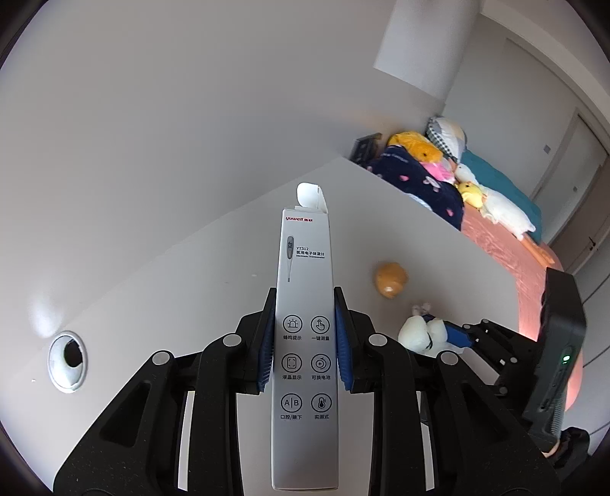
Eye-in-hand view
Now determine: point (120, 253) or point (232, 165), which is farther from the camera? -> Point (232, 165)
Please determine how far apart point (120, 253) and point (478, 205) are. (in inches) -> Around 65.7 in
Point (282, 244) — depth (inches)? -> Around 4.5 in
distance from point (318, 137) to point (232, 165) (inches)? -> Around 7.2 in
